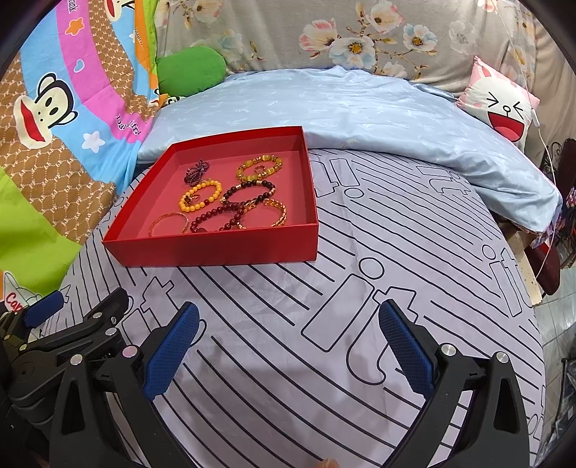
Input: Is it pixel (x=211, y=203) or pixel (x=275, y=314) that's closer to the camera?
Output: It looks like pixel (x=275, y=314) is nearer.
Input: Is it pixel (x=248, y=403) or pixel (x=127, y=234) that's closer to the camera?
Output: It looks like pixel (x=248, y=403) is nearer.
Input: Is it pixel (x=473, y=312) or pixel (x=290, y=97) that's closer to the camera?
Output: It looks like pixel (x=473, y=312) is nearer.
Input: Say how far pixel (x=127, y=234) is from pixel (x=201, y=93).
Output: Somewhere around 789 millimeters.
